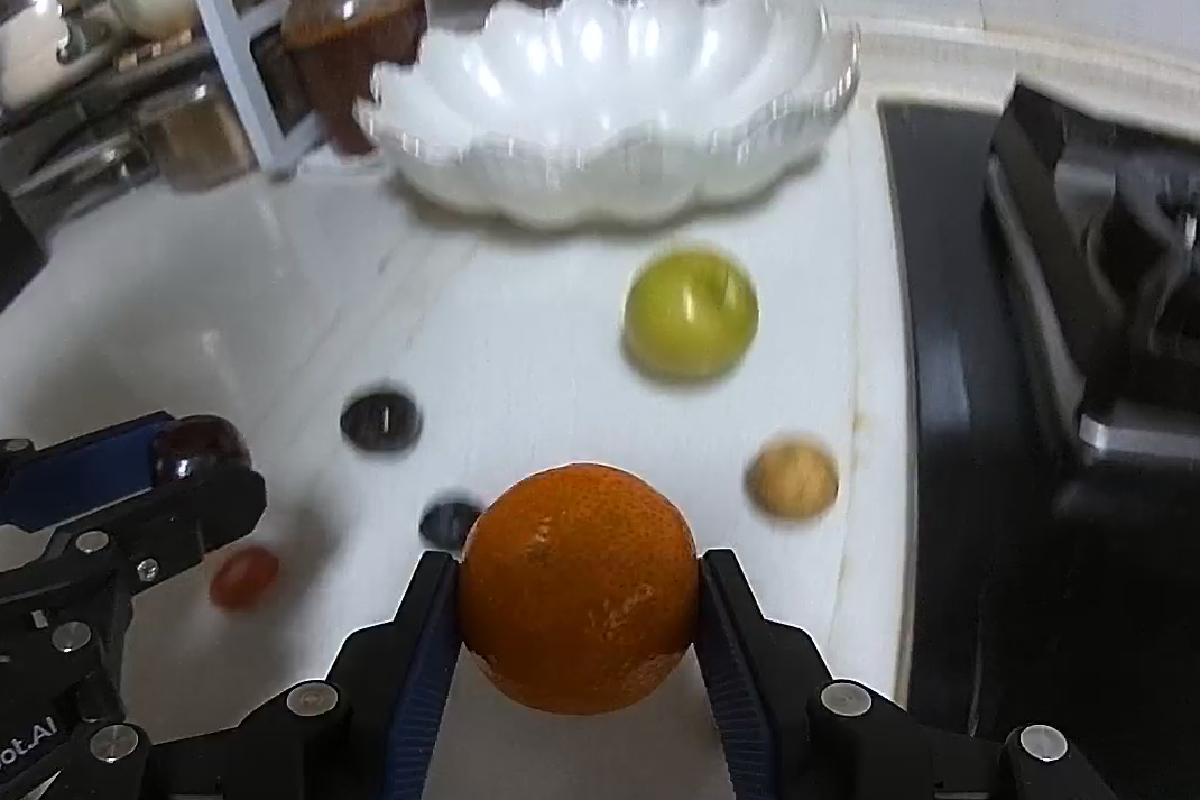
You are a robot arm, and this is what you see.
Which side border of the image, left or right, has more space between it and the black stove at <1099, 371>?
[1] right
[2] left
Answer: [2] left
On a mirror-reversed display of this view, which side of the black stove at <1099, 371> would the orange at <581, 563> show up on, right or left?
[1] right
[2] left
Answer: [1] right
If I tell someone to run a cable straight from the camera to one object, which needs more cable, the black stove at <1099, 371> or the orange at <581, 563>?
[1] the black stove
[2] the orange
Answer: [1] the black stove
